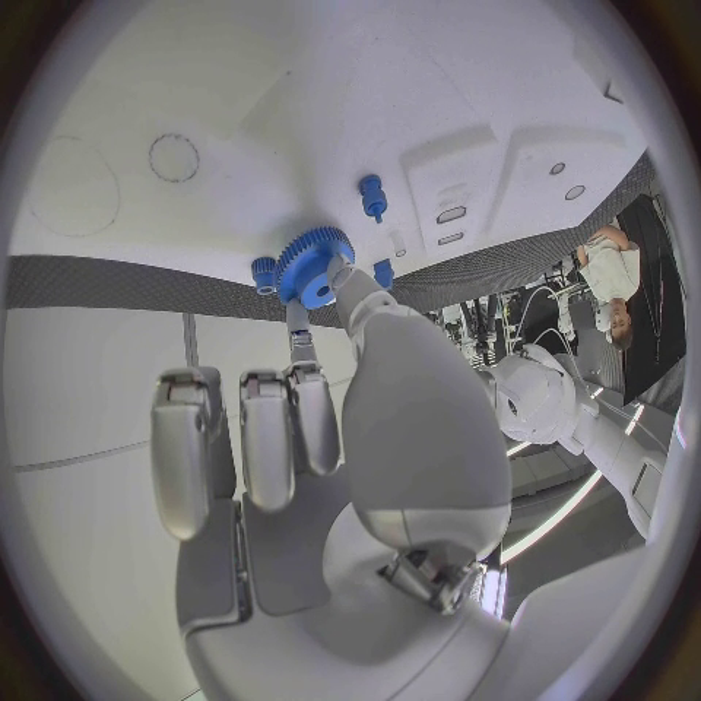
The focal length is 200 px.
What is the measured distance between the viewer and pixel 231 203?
8.8 centimetres

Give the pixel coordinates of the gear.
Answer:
(311,263)

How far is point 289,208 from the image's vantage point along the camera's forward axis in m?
0.107

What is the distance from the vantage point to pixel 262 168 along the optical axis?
7.5 cm

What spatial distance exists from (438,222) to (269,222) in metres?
0.126

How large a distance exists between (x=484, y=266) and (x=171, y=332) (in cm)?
103.3

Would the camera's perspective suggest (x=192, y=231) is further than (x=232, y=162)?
Yes

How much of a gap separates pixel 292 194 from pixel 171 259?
10.3cm

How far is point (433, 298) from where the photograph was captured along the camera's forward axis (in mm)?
430

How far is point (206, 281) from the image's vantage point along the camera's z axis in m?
0.162

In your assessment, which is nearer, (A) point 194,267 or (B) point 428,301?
(A) point 194,267

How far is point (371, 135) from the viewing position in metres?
0.071

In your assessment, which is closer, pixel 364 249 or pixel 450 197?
pixel 450 197

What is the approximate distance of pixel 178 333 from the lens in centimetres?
66.8

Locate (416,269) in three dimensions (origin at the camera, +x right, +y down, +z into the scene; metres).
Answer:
(0.098, -0.087, 0.246)

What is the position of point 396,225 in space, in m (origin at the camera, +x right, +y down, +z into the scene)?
(0.043, -0.081, 0.146)

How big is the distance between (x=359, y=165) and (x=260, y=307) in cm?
23.5

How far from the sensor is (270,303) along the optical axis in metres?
0.268
